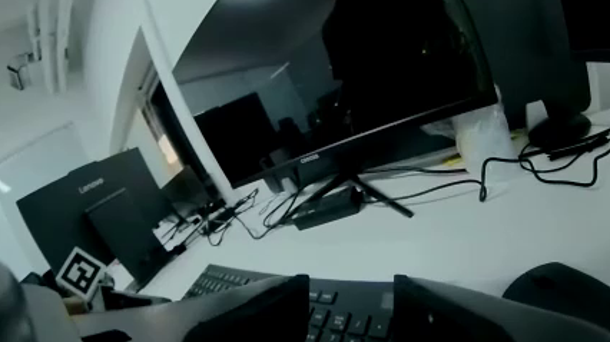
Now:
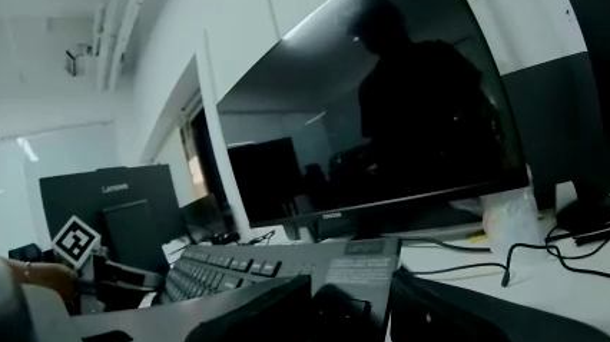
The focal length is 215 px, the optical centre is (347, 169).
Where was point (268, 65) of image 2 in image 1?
[217, 20]
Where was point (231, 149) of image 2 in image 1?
[197, 117]
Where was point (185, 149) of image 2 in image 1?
[151, 129]
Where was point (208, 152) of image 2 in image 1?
[175, 125]
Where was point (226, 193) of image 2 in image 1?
[203, 163]
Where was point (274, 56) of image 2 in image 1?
[221, 10]
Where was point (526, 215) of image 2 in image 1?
[497, 132]
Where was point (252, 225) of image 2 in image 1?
[234, 185]
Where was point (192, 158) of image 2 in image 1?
[161, 136]
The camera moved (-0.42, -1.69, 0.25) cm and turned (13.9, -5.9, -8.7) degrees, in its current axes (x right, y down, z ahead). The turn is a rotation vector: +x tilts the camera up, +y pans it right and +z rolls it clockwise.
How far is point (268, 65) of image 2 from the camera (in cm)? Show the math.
Match in image 1: (217, 20)
Lens distortion: too large to triangulate
Depth by eye ≈ 41.2 cm
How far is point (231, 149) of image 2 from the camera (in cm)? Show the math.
Match in image 1: (197, 117)
Lens distortion: too large to triangulate
Depth by eye ≈ 54.3 cm
